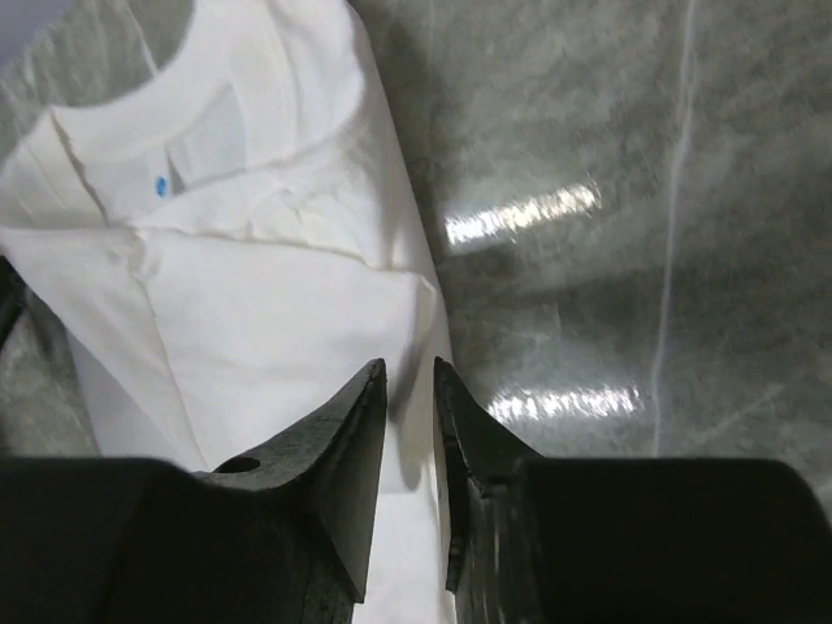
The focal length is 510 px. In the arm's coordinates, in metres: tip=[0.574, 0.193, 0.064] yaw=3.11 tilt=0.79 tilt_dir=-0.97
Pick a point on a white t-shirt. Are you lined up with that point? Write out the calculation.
White t-shirt: at (215, 226)
Where the gripper would land if it went straight down: (471, 334)
Gap right in the picture ~ -0.118 m
Gap up in the picture ~ 0.033 m
Picture right, in the arm's axes = (cos(yaw), sin(yaw)) = (cos(3.11), sin(3.11)) = (-1.000, 0.032)
Picture up, in the arm's axes = (-sin(yaw), cos(yaw)) = (-0.032, -1.000)
Move = gap right * picture right + gap up * picture up = -0.118 * (-1.000, 0.032) + 0.033 * (-0.032, -1.000) = (0.117, -0.037) m
Target = tip + move = (0.574, 0.193) + (0.117, -0.037) = (0.691, 0.156) m
Length of the move = sqrt(0.117**2 + (-0.037)**2) = 0.123 m
Lined up (within 0.02 m)? 0.123 >= 0.02, so no
